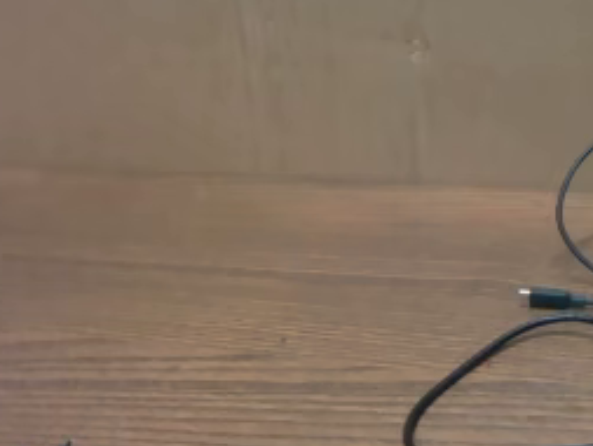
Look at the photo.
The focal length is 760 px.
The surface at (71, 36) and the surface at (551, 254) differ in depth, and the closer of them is the surface at (551, 254).
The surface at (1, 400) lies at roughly 0.45 m from the camera.
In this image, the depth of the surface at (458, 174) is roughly 0.64 m.
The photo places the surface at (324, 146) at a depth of 0.68 m.
